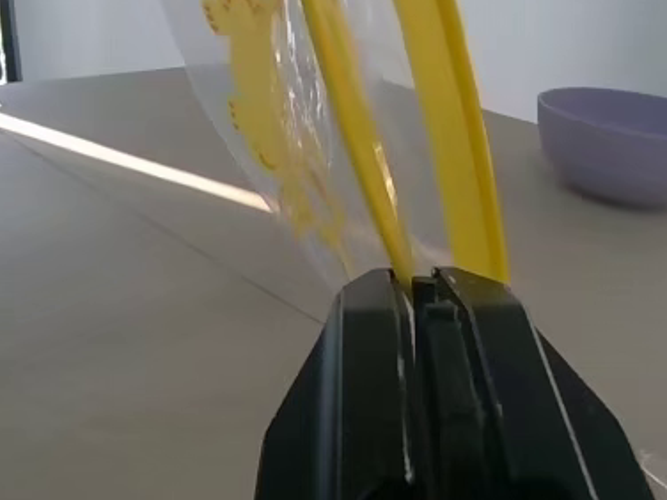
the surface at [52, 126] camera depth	53.0 cm
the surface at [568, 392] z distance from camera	7.0 cm
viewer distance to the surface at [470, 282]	8.6 cm
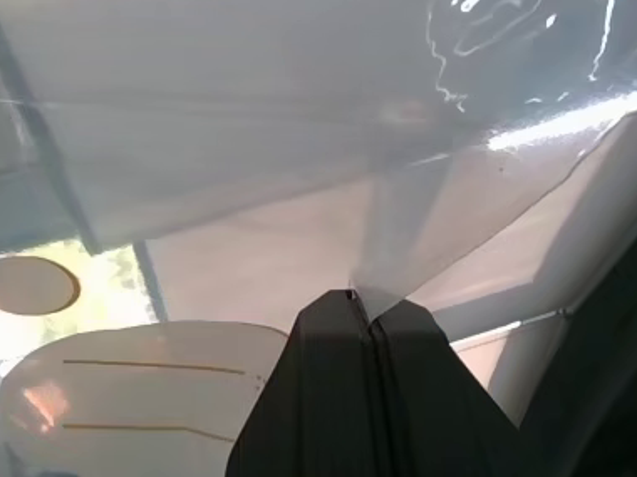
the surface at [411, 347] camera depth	8.2 cm
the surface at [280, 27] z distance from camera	10.7 cm
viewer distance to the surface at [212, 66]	10.8 cm
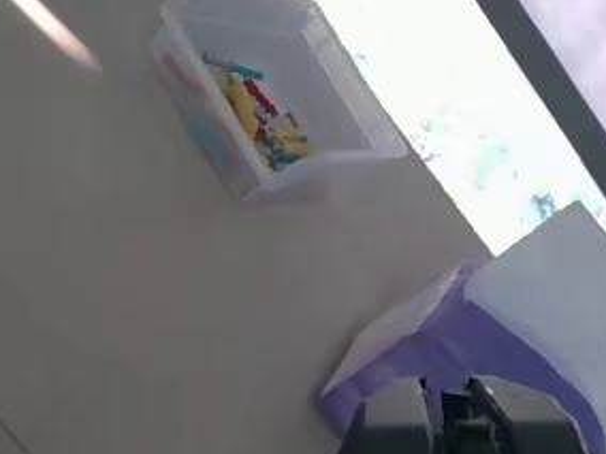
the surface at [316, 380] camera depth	37.0 cm
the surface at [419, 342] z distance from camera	34.5 cm
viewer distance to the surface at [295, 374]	36.2 cm
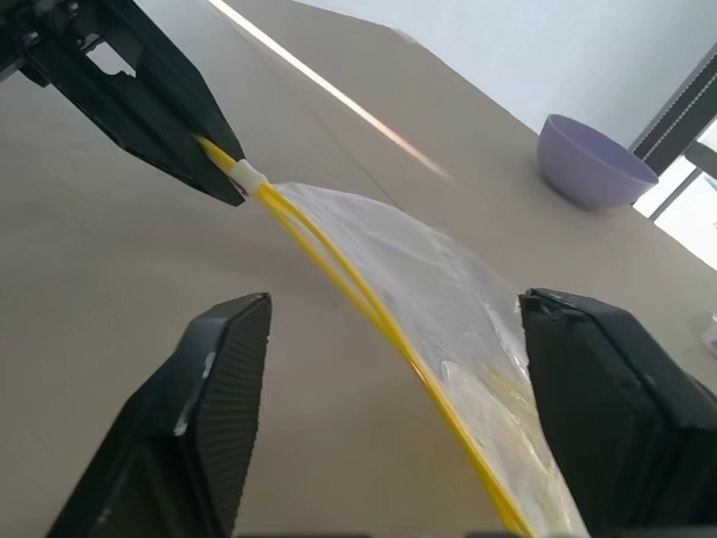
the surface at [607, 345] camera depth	7.0 cm
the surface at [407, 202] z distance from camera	34.4 cm
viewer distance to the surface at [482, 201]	40.2 cm
